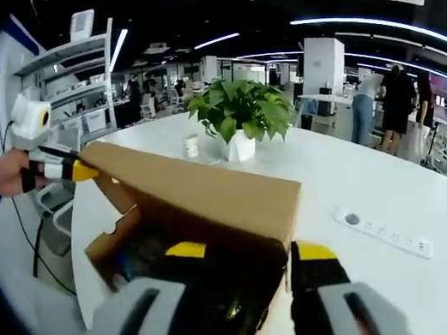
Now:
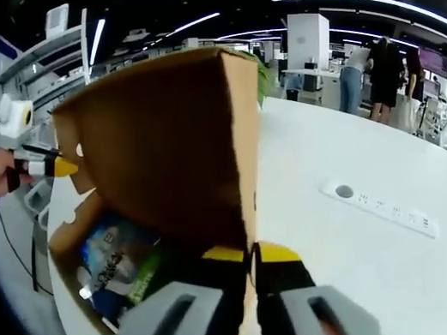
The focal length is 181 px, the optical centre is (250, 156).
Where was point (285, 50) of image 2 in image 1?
[301, 74]
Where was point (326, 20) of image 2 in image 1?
[341, 44]
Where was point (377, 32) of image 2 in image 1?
[390, 57]
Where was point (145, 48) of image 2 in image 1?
[164, 62]
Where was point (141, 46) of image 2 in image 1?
[161, 60]
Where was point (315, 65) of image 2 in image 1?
[329, 90]
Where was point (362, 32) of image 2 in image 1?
[376, 56]
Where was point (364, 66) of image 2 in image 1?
[376, 93]
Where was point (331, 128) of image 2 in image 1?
[344, 160]
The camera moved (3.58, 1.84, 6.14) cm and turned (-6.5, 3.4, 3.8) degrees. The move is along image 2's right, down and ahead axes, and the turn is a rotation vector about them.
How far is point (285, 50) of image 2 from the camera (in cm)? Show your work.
Same point in image 1: (301, 74)
Lens distortion: too large to triangulate
Depth by eye ≈ 500.2 cm
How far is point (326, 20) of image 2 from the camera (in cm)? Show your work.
Same point in image 1: (341, 44)
Lens distortion: too large to triangulate
Depth by eye ≈ 405.4 cm
